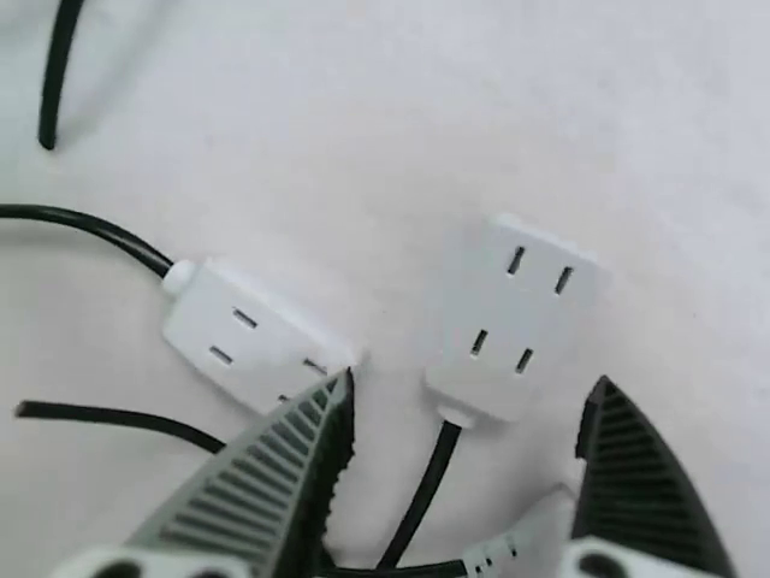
the white outlet socket block located at (517, 295) breadth - 4 cm
the white outlet socket block located at (517, 295) depth - 13 cm
